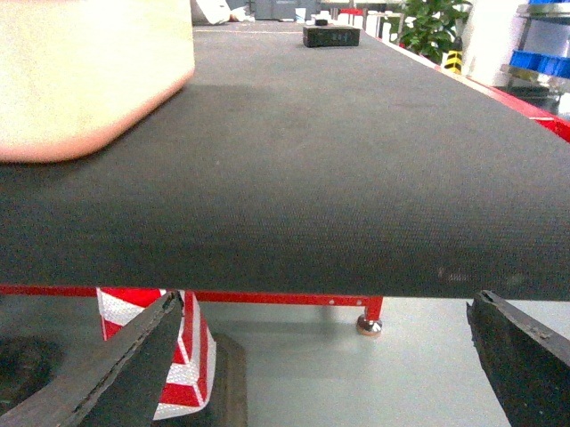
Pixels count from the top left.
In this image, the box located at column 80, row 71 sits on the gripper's left.
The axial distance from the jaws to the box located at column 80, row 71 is 155 millimeters.
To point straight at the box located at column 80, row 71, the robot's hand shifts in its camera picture up.
